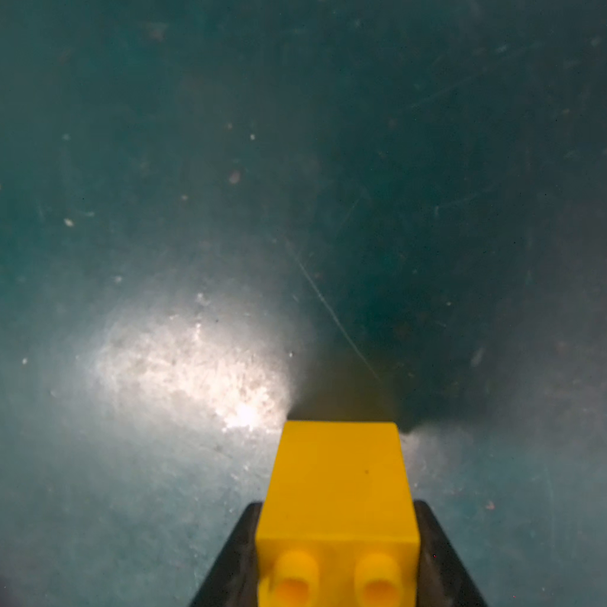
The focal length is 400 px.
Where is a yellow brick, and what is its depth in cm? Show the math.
Location: (338, 535)
Edge pixels: (255, 542), (419, 542)
Apparent size = 419 − 255 = 164 px
Real size ≈ 3.1 cm
Distance from the camera = focal length × real size / apparent size = 400 × 3.1 / 164 = 7.6 cm
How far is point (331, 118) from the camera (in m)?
0.09
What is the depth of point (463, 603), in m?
0.07
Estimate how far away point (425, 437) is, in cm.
11.5
